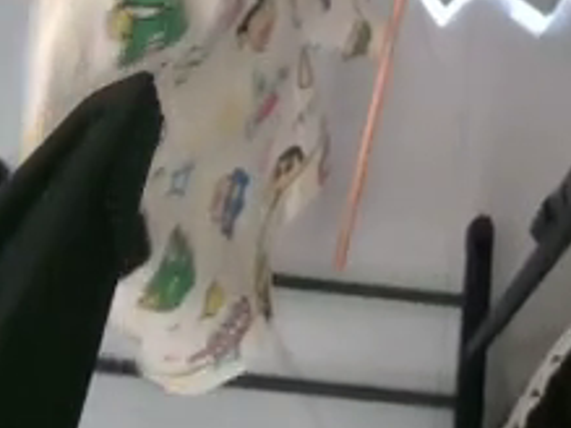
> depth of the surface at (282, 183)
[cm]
58.6cm
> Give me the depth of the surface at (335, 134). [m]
1.302m
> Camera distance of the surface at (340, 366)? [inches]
46.7in
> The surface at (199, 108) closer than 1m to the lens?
yes
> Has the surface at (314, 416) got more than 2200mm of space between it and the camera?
no
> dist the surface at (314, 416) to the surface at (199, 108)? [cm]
82.2cm
